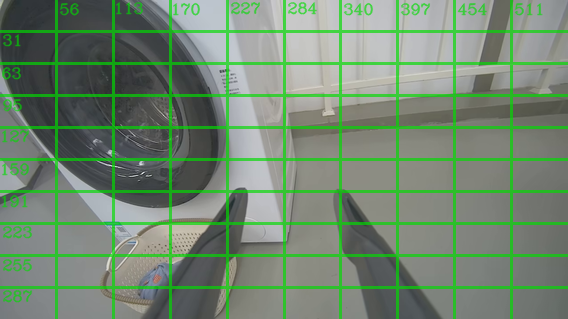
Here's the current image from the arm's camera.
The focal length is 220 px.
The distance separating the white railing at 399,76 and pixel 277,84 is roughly 77.1 cm.
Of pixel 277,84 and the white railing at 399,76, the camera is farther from the white railing at 399,76.
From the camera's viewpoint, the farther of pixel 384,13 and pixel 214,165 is pixel 384,13.
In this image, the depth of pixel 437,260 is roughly 48.4 cm.
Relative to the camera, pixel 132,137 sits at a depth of 52.6 cm.
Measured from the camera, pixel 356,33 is 104.0 cm away.
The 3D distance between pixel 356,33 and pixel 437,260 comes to 100.5 cm.
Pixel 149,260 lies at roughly 58.0 cm from the camera.
